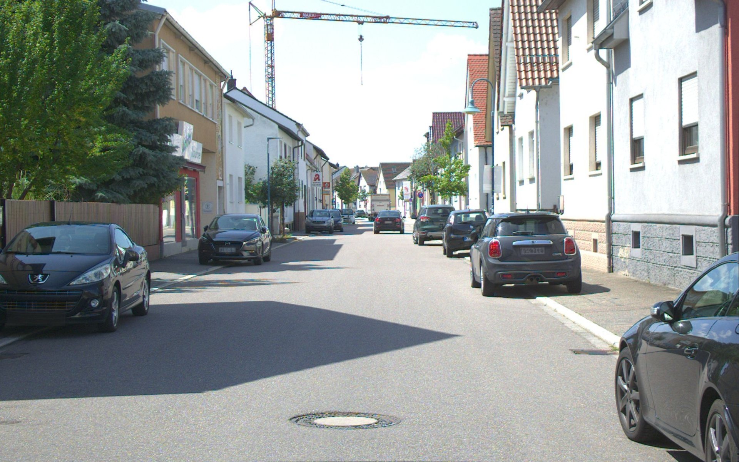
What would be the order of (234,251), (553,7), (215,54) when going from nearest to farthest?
1. (553,7)
2. (234,251)
3. (215,54)

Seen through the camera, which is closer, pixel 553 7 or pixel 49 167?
pixel 49 167

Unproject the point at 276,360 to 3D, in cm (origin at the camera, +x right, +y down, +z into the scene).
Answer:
(-91, 133, 1320)

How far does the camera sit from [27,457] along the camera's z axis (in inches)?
323

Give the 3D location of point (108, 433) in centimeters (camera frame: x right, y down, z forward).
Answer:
(-176, 140, 897)

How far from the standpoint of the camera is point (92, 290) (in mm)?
16274

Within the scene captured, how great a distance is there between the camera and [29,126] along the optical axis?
1025 inches

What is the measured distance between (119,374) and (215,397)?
2.13 m

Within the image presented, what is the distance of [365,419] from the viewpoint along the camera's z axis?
376 inches

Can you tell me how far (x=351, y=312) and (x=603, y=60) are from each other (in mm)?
13349

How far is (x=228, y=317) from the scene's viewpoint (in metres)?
18.6

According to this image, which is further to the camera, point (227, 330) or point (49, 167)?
point (49, 167)

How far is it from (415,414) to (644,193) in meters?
16.7

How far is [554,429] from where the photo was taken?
9.13 metres

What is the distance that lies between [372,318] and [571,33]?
62.5 feet

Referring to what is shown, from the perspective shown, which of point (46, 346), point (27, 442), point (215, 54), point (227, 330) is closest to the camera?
point (27, 442)

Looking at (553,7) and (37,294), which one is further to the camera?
(553,7)

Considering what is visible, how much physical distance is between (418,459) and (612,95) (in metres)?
22.1

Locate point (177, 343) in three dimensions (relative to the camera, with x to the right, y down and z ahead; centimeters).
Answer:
(-219, 135, 1525)

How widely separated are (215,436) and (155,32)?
28327mm

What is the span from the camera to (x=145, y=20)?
34.4 m

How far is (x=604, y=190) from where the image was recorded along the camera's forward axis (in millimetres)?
30371

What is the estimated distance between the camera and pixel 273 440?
8.57 meters
